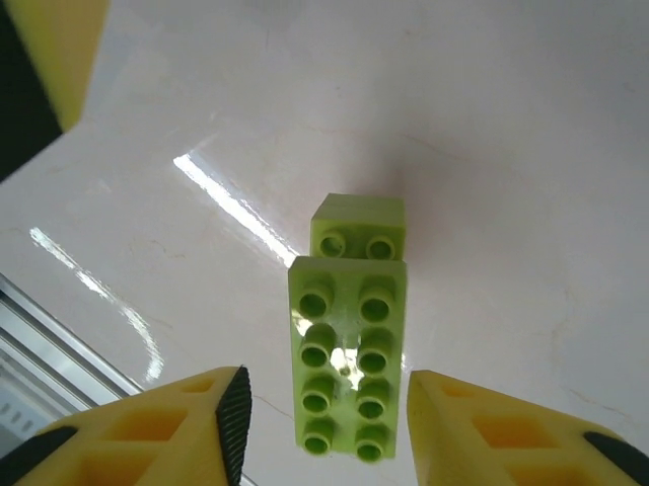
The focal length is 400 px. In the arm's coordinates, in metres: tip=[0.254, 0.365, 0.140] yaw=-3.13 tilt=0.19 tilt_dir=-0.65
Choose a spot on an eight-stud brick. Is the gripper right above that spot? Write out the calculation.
Eight-stud brick: at (345, 354)
Going straight down, the gripper lands at: (337, 342)
Offset right in the picture: about 0.002 m
Offset up in the picture: about -0.005 m
Picture right, in the arm's axes = (cos(yaw), sin(yaw)) = (cos(-3.13), sin(-3.13)) = (-1.000, -0.012)
Picture up, in the arm's axes = (-sin(yaw), cos(yaw)) = (0.012, -1.000)
Move = offset right * picture right + offset up * picture up = 0.002 * (-1.000, -0.012) + (-0.005) * (0.012, -1.000) = (-0.002, 0.005) m
Goal = tip + move = (0.254, 0.365) + (-0.002, 0.005) = (0.252, 0.370) m
Distance to move = sqrt((-0.002)^2 + 0.005^2) = 0.005 m
Lined up (within 0.02 m)? 0.005 < 0.02, so yes
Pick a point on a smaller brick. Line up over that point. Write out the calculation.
Smaller brick: at (357, 225)
Going straight down, the gripper lands at: (337, 342)
Offset right in the picture: about 0.002 m
Offset up in the picture: about 0.024 m
Picture right, in the arm's axes = (cos(yaw), sin(yaw)) = (cos(-3.13), sin(-3.13)) = (-1.000, -0.012)
Picture up, in the arm's axes = (-sin(yaw), cos(yaw)) = (0.012, -1.000)
Move = offset right * picture right + offset up * picture up = 0.002 * (-1.000, -0.012) + 0.024 * (0.012, -1.000) = (-0.002, -0.024) m
Goal = tip + move = (0.254, 0.365) + (-0.002, -0.024) = (0.252, 0.341) m
Distance to move = sqrt((-0.002)^2 + (-0.024)^2) = 0.024 m
Lined up already (within 0.02 m)? 0.024 >= 0.02, so no
